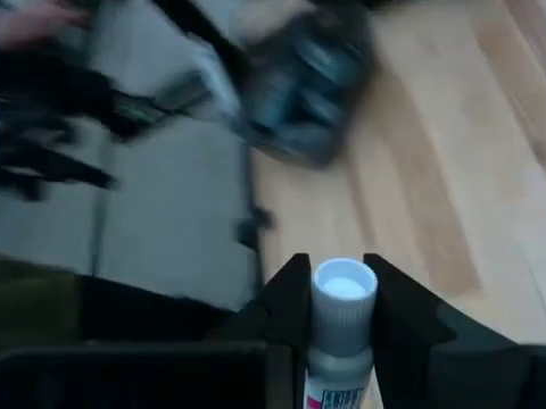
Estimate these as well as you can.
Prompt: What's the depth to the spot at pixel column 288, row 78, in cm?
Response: I'd estimate 48.4 centimeters.

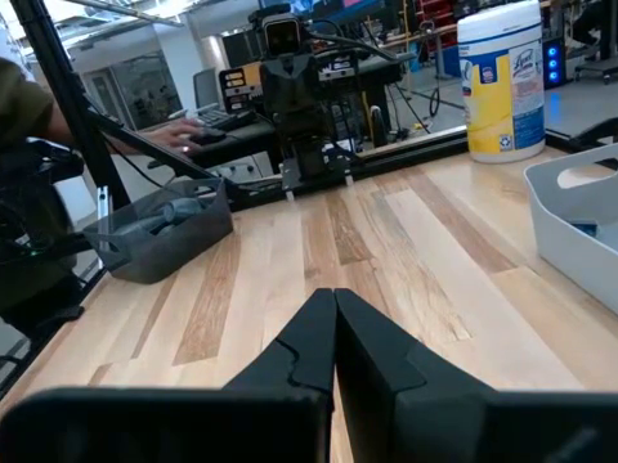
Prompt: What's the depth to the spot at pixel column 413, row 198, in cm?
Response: I'd estimate 59.8 centimeters.

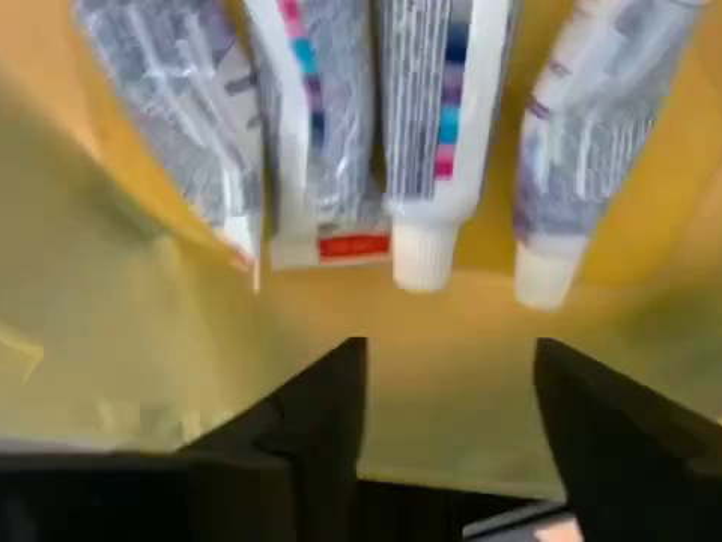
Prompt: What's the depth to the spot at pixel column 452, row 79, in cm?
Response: I'd estimate 10.4 centimeters.

